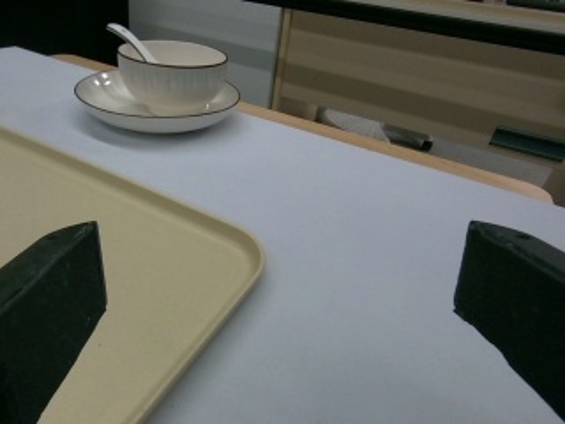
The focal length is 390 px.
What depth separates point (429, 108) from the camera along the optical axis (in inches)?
52.55

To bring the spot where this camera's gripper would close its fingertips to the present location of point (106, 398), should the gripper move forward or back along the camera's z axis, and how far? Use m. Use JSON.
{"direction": "forward", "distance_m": 0.047}

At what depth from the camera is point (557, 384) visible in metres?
0.074

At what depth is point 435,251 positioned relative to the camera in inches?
11.42

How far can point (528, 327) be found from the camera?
7.9 cm

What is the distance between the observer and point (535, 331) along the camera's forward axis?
0.078 m

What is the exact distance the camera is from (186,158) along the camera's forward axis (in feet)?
1.168

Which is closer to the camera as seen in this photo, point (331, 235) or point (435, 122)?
point (331, 235)

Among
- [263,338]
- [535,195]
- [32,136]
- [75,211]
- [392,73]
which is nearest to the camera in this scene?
[263,338]

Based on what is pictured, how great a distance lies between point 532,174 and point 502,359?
4.612 ft

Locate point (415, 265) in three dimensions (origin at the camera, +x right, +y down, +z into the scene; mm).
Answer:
(91, 37, 273)

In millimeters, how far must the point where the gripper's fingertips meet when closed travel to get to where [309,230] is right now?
177

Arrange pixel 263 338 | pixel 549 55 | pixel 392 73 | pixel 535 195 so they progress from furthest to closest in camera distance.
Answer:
pixel 392 73, pixel 549 55, pixel 535 195, pixel 263 338

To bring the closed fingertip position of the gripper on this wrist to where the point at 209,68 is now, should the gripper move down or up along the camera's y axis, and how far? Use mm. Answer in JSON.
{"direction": "up", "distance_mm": 147}

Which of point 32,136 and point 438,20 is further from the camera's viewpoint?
point 438,20

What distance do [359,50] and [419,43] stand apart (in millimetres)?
189

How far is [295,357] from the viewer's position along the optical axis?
19.6 centimetres

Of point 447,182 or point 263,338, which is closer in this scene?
point 263,338

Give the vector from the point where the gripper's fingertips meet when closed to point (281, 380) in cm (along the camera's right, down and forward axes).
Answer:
(0.1, 7.4, 7.0)

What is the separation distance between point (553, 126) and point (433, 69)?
385mm

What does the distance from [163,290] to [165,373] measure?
0.053 meters

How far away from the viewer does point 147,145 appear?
365 mm

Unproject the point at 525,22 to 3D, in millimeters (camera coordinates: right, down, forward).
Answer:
(655, -515, 1100)

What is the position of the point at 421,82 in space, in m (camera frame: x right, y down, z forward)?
(0.451, -0.425, 1.301)

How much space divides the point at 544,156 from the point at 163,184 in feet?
4.355

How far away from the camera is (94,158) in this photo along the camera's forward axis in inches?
13.01

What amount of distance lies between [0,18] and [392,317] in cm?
109.8
